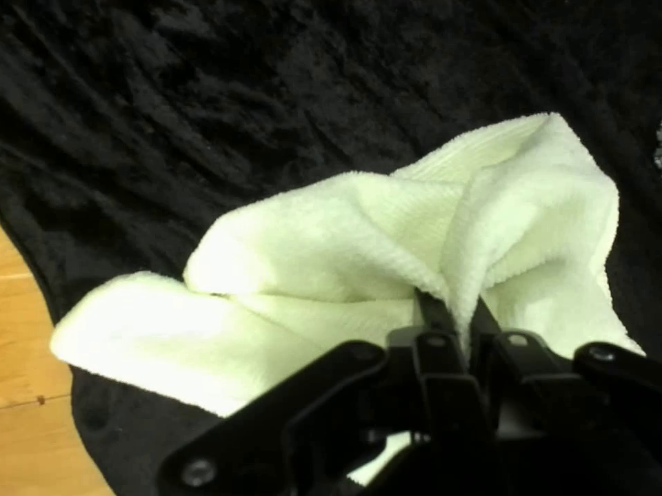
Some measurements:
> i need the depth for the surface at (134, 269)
Roughly 9.4 in.
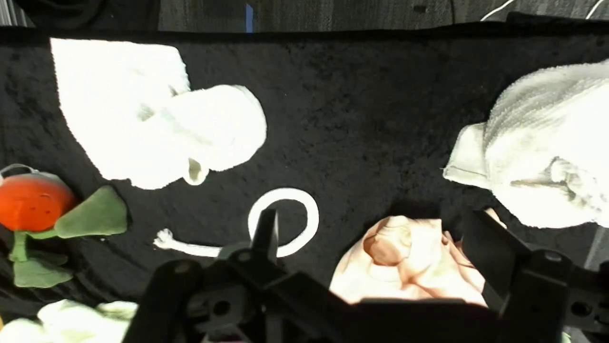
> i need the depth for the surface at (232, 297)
Roughly 4.3 in.
